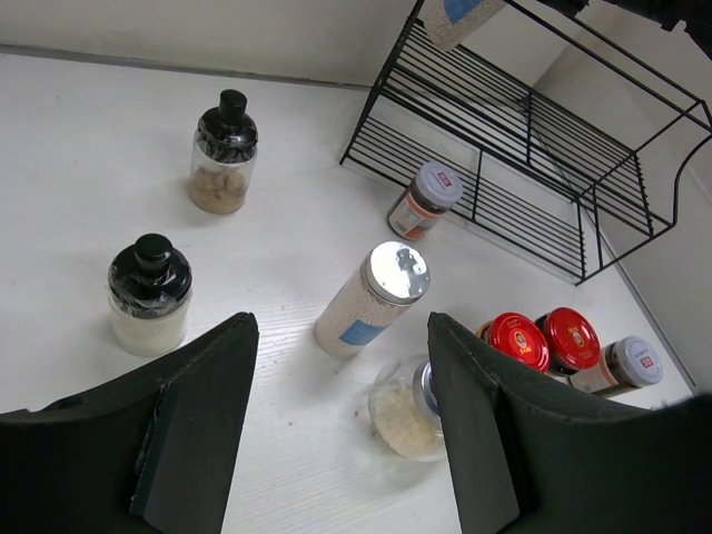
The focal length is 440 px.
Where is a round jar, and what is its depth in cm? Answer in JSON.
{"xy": [392, 278], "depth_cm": 36.0}
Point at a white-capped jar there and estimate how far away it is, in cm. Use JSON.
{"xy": [629, 366], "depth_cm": 51.3}
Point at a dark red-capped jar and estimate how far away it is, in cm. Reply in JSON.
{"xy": [574, 345], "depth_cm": 43.1}
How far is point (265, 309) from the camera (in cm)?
46.5
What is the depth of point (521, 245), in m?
0.682
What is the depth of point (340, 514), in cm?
39.7
